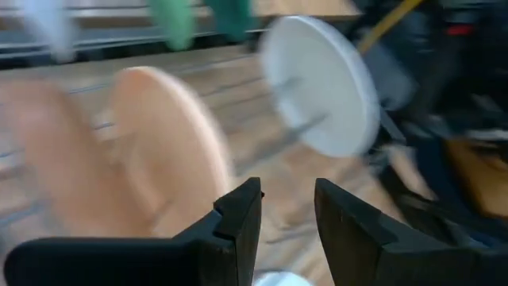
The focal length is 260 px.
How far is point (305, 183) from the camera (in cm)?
50.9
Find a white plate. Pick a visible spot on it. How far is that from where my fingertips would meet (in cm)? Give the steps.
Where the fingertips would meet: at (280, 190), depth ≈ 11.0 cm
White plate: at (313, 63), depth ≈ 38.0 cm
Ahead = object depth - fingertip depth = 38.0 - 11.0 = 27.0 cm
Right of the fingertips ≈ 7.4 cm
Down from the fingertips ≈ -14.0 cm
Distance = √(ahead² + right² + down²) = √(27.0² + 7.4² + (-14.0)²) = 31.3 cm
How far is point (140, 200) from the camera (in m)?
0.348
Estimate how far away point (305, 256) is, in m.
0.435
